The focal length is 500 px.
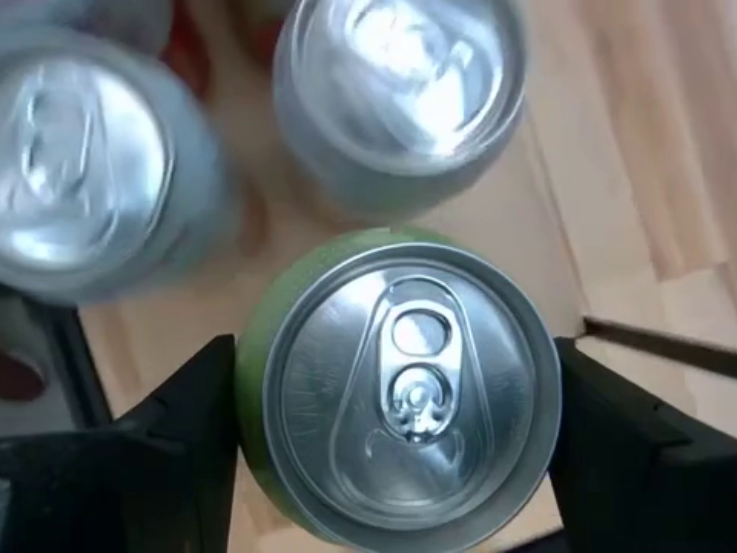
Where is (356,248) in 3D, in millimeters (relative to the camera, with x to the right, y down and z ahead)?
(-2, -5, 89)

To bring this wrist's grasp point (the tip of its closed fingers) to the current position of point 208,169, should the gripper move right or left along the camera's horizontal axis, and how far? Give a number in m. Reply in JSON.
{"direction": "left", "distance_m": 0.043}

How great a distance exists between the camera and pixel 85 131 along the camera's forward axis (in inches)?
4.23

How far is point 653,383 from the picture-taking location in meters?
0.30

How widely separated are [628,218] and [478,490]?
25.5 centimetres

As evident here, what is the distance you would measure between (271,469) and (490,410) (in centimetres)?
4.0

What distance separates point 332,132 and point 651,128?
10.12 inches

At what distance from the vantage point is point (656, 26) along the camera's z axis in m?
0.29

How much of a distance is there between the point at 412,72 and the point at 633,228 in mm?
234

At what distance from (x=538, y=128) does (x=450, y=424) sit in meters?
0.24

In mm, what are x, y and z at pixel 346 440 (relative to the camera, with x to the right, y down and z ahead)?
(-4, 29, 86)

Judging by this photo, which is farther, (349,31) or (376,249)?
(349,31)

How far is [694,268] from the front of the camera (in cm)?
29.7

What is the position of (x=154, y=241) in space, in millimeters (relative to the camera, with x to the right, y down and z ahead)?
(-49, -8, 110)

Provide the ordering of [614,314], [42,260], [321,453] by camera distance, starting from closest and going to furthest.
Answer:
1. [321,453]
2. [42,260]
3. [614,314]

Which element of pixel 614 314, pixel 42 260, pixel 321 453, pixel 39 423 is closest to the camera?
pixel 321 453

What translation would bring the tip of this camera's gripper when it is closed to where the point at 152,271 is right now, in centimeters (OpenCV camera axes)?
(-5.7, -2.0, 0.7)

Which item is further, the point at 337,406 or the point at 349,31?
the point at 349,31

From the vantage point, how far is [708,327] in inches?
11.76

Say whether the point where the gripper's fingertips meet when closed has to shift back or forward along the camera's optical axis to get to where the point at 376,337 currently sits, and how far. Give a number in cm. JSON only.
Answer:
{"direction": "back", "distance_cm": 2.2}

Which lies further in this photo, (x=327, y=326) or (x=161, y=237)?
(x=161, y=237)

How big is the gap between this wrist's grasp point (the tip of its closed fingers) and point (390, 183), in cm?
4.2

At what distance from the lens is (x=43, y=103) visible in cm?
10.7

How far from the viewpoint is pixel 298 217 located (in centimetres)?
23.6

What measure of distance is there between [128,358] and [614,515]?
25.7 centimetres

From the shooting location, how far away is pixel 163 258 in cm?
11.5

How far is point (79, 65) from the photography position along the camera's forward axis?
108mm
